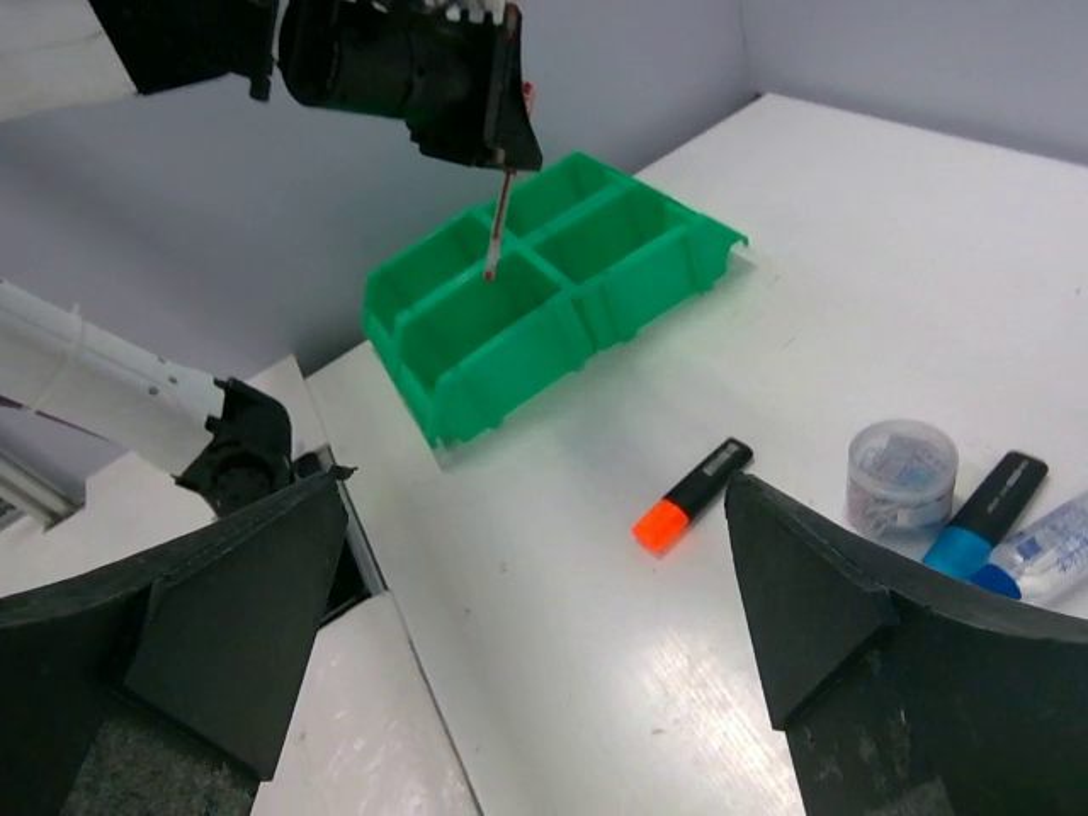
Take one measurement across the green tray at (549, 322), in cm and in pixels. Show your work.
Actual span: about 33.0 cm
Opposite edges: (392, 375), (668, 198)
Span in pixels = sqrt((668 - 392)^2 + (375 - 198)^2) = 328 px
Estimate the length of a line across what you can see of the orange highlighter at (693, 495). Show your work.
Actual span: about 10.7 cm
Opposite edges: (643, 546), (745, 444)
Span in pixels = sqrt((745 - 643)^2 + (546 - 444)^2) = 144 px
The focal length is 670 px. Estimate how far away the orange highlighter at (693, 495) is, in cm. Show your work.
Distance from the camera = focal length * actual span / span in pixels = 670 * 10.7 / 144 = 49.8 cm
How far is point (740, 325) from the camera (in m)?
0.588
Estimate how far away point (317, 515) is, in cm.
13.2
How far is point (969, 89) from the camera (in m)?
0.648
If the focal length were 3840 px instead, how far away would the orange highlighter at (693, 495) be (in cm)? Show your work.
Distance from the camera = focal length * actual span / span in pixels = 3840 * 10.7 / 144 = 285.3 cm
